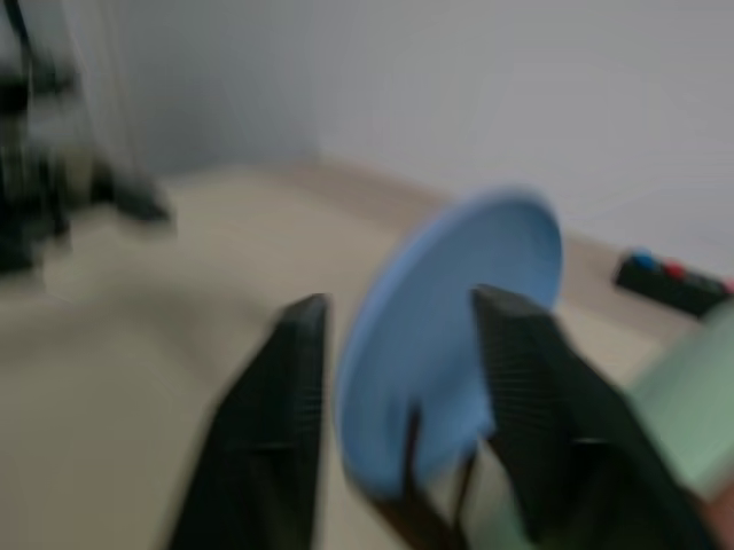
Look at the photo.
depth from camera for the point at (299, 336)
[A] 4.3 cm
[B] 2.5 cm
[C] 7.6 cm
C

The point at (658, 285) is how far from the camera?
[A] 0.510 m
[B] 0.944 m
A

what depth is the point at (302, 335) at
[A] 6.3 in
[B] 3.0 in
B

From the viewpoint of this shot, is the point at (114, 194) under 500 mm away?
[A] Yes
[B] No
A

